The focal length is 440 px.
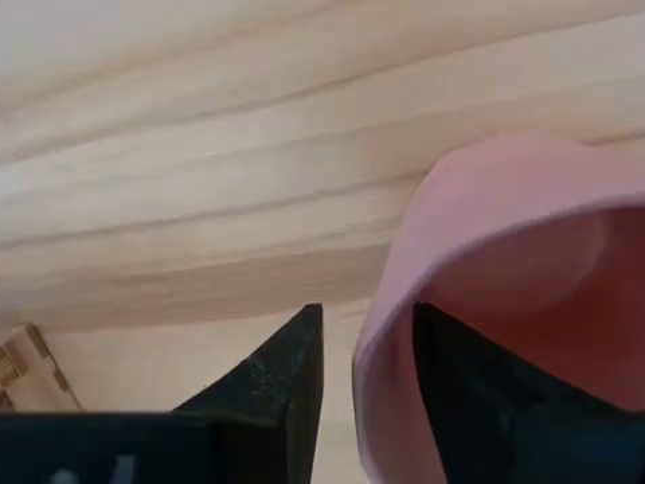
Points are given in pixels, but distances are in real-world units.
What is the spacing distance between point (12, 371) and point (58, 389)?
0.028 m

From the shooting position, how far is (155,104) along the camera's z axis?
0.540 feet

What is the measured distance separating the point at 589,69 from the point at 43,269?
238 millimetres

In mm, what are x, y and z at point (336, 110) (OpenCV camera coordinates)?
(5, -46, 152)

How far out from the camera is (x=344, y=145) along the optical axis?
6.16 inches

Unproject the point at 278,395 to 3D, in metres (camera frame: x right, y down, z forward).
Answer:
(-0.006, 0.022, 0.061)

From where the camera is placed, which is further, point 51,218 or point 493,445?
point 51,218

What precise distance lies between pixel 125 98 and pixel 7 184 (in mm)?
76

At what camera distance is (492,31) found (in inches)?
5.24

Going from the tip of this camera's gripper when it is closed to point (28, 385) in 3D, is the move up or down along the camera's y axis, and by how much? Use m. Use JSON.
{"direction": "down", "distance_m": 0.054}

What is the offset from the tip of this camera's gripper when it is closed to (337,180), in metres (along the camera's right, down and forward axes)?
(-0.007, -0.042, 0.053)

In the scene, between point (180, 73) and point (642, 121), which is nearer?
point (642, 121)

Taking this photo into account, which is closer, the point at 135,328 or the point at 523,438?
the point at 523,438

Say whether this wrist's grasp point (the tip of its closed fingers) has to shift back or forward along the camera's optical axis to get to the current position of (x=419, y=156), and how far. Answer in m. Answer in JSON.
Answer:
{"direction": "forward", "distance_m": 0.044}

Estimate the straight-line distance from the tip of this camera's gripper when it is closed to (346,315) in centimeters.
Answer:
7.7

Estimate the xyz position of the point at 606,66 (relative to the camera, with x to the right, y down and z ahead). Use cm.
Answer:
(8.7, -5.3, 13.0)

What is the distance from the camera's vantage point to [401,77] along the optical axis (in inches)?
5.65

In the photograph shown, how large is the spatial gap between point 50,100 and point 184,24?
0.066m

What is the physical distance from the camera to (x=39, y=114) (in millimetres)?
176

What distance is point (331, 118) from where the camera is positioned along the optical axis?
0.154 metres

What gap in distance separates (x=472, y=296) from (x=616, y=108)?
77 millimetres

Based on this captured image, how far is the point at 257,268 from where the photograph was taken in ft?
0.605

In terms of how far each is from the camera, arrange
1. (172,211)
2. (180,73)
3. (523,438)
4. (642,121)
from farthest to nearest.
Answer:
(172,211) → (180,73) → (642,121) → (523,438)

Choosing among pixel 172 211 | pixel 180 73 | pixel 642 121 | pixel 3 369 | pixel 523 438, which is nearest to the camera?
pixel 523 438

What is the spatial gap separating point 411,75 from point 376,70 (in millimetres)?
12

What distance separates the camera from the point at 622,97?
5.22 inches

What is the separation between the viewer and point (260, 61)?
151mm
